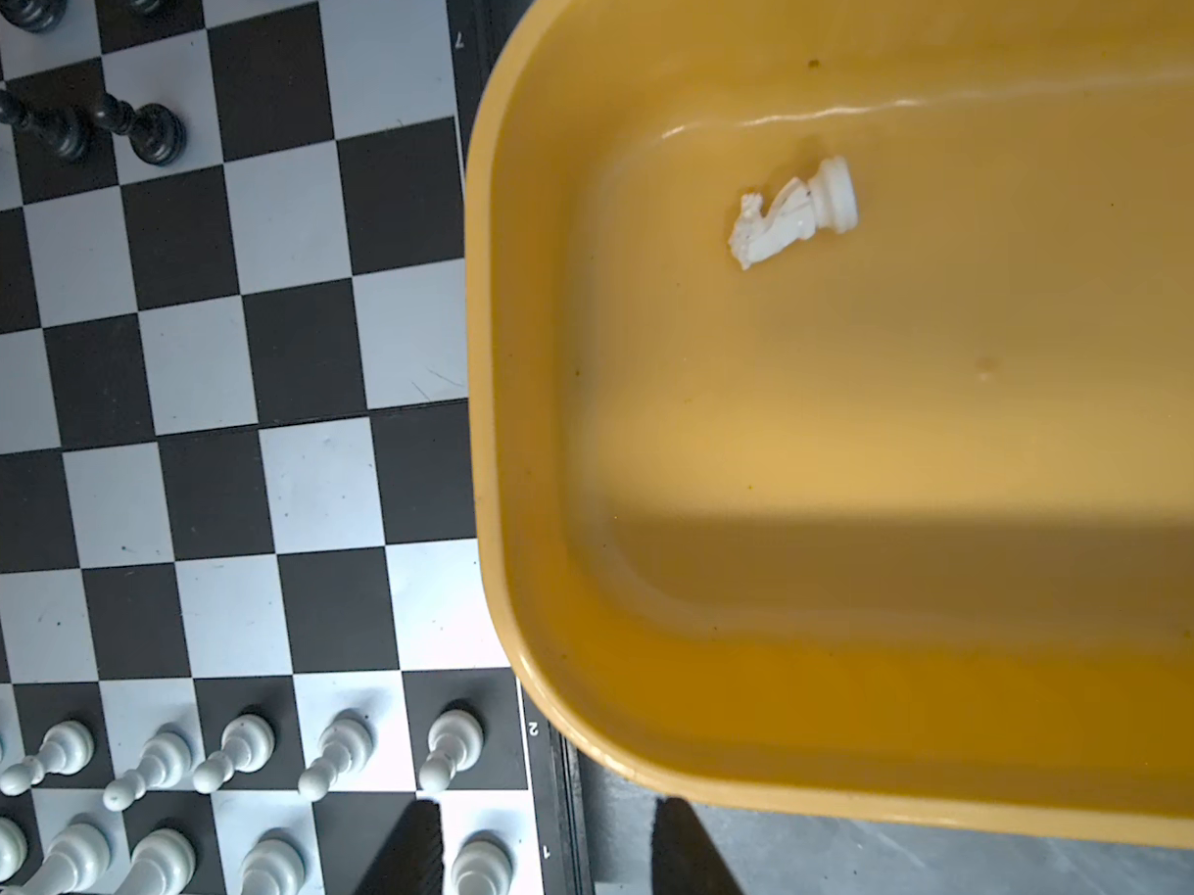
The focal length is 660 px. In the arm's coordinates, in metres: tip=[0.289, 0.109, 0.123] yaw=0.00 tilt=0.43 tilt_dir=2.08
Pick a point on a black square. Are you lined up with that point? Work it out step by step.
Black square: pixel (401, 174)
Where the gripper would land: (592, 673)
Gap right in the image ≈ -0.058 m
Gap up in the image ≈ 0.116 m
Image right, in the arm's axes = (cos(yaw), sin(yaw)) = (cos(0.00), sin(0.00)) = (1.000, 0.000)
Image up, in the arm's axes = (-sin(yaw), cos(yaw)) = (0.000, 1.000)
Move = gap right × image right + gap up × image up = -0.058 × (1.000, 0.000) + 0.116 × (0.000, 1.000) = (-0.058, 0.116) m
Goal = tip + move = (0.289, 0.109) + (-0.058, 0.116) = (0.231, 0.225) m
Distance to move = √((-0.058)² + 0.116²) = 0.130 m
Lined up (within 0.02 m)? 0.130 ≥ 0.02, so no
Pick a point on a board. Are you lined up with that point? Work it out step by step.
Board: pixel (87, 403)
Where the gripper would land: (592, 673)
Gap right in the image ≈ -0.165 m
Gap up in the image ≈ 0.057 m
Image right, in the arm's axes = (cos(yaw), sin(yaw)) = (cos(0.00), sin(0.00)) = (1.000, 0.000)
Image up, in the arm's axes = (-sin(yaw), cos(yaw)) = (0.000, 1.000)
Move = gap right × image right + gap up × image up = -0.165 × (1.000, 0.000) + 0.057 × (0.000, 1.000) = (-0.165, 0.057) m
Goal = tip + move = (0.289, 0.109) + (-0.165, 0.057) = (0.124, 0.166) m
Distance to move = √((-0.165)² + 0.057²) = 0.175 m
Lined up (within 0.02 m)? 0.175 ≥ 0.02, so no
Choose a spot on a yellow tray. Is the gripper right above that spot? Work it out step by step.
Yellow tray: pixel (1001, 517)
Where the gripper would land: (592, 673)
Gap right in the image ≈ 0.103 m
Gap up in the image ≈ 0.028 m
Image right, in the arm's axes = (cos(yaw), sin(yaw)) = (cos(0.00), sin(0.00)) = (1.000, 0.000)
Image up, in the arm's axes = (-sin(yaw), cos(yaw)) = (0.000, 1.000)
Move = gap right × image right + gap up × image up = 0.103 × (1.000, 0.000) + 0.028 × (0.000, 1.000) = (0.103, 0.028) m
Goal = tip + move = (0.289, 0.109) + (0.103, 0.028) = (0.392, 0.137) m
Distance to move = √(0.103² + 0.028²) = 0.107 m
Lined up (within 0.02 m)? 0.107 ≥ 0.02, so no
